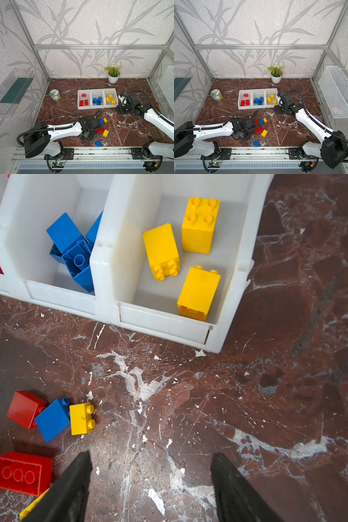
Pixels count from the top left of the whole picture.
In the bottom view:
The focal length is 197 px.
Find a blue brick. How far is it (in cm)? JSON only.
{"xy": [54, 419], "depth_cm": 23.4}
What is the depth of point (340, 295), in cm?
19.9
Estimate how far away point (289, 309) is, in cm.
20.8
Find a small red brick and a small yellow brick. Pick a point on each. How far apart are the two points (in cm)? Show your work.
Small red brick: at (26, 408), depth ≈ 24.4 cm
Small yellow brick: at (82, 418), depth ≈ 22.7 cm
Gap in the image plane ≈ 7.5 cm
Depth gap = 24.4 - 22.7 = 1.7 cm
Straight-line distance = √(gap in the image plane² + depth gap²) = √(7.5² + 1.7²) = 7.7 cm
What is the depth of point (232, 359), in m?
0.214
